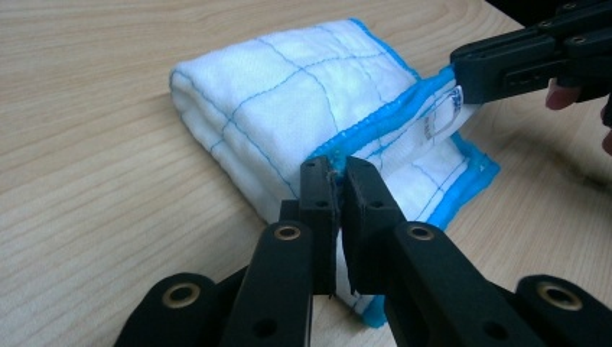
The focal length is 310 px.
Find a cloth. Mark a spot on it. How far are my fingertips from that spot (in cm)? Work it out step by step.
Where the fingertips would meet: pixel (332, 194), depth: about 11.4 cm
Cloth: pixel (306, 93), depth: about 13.8 cm
Ahead = object depth - fingertip depth = 13.8 - 11.4 = 2.4 cm
Right of the fingertips: about -0.9 cm
Down from the fingertips: about -4.3 cm
Distance = sqrt(ahead^2 + right^2 + down^2) = sqrt(2.4^2 + (-0.9)^2 + (-4.3)^2) = 5.0 cm
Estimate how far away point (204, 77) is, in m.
0.131
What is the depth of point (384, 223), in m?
0.075
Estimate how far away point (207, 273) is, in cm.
11.3
